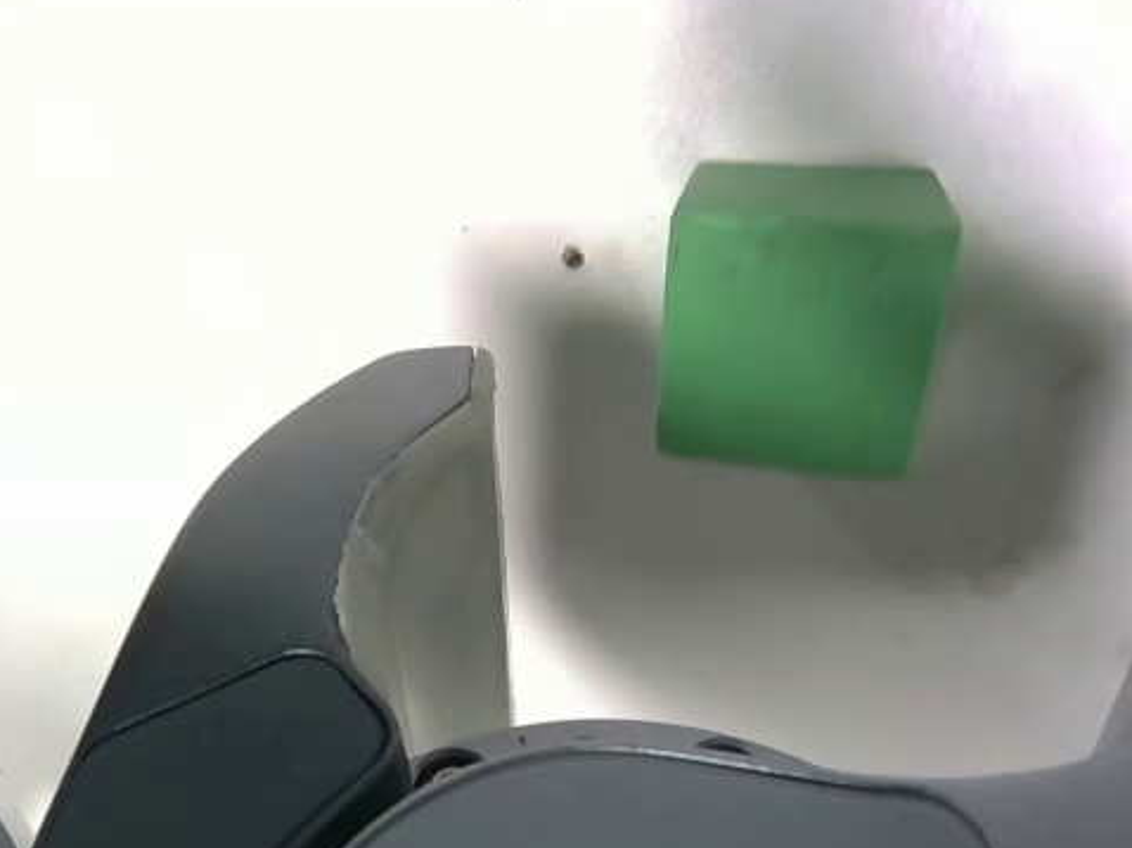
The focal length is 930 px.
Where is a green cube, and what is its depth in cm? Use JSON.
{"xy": [808, 283], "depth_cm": 13.3}
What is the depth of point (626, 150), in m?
0.171
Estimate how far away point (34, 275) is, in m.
0.227
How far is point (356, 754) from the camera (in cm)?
6.7
